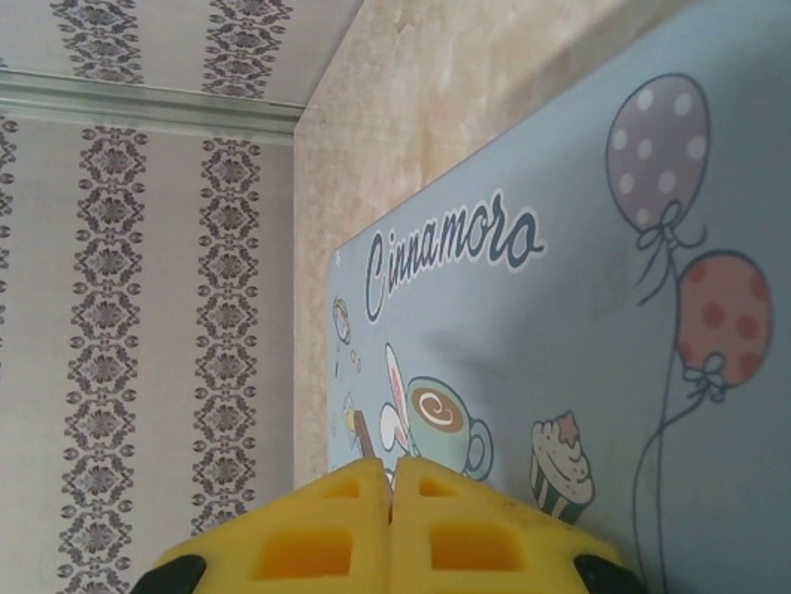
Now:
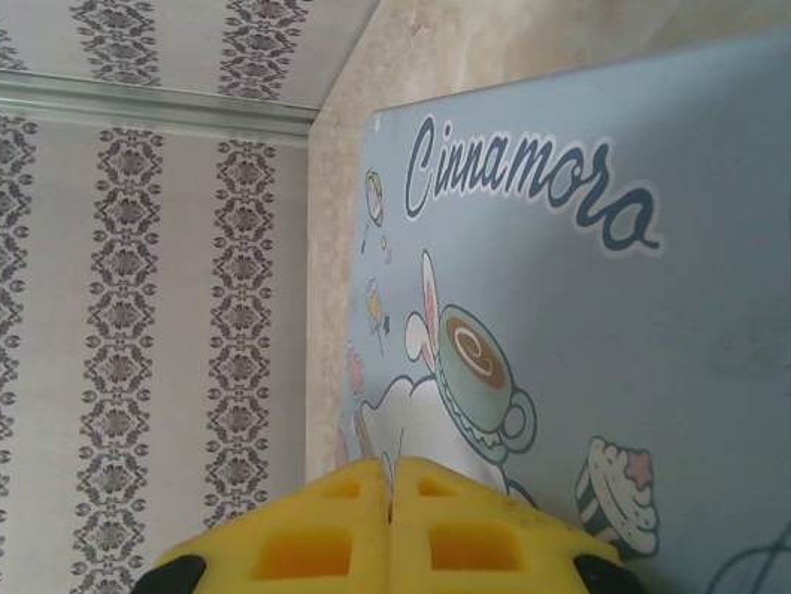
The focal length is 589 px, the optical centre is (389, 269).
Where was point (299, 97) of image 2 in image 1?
[284, 95]
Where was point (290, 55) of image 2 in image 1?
[274, 53]
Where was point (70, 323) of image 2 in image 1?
[54, 323]
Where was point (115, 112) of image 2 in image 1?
[98, 110]
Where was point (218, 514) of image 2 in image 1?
[206, 513]
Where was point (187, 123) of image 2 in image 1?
[171, 121]
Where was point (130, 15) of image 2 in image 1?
[112, 12]
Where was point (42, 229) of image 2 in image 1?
[24, 228]
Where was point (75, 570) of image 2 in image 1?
[61, 573]
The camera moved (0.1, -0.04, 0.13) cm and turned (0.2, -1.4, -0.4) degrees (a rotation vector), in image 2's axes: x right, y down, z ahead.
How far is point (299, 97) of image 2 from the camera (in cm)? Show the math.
Match in image 1: (284, 95)
Lens distortion: small
Corrected for the turn = (284, 95) rotated by (-0.2, 1.4, 0.4) degrees = (300, 97)
Parallax in x = 300 − 299 = 1 px, too small to triangulate
Depth ≈ 70.1 cm
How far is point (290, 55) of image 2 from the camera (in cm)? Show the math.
Match in image 1: (274, 53)
Lens distortion: small
Corrected for the turn = (274, 53) rotated by (-0.2, 1.4, 0.4) degrees = (291, 56)
Parallax in x = 291 − 290 = 1 px, too small to triangulate
Depth ≈ 60.1 cm
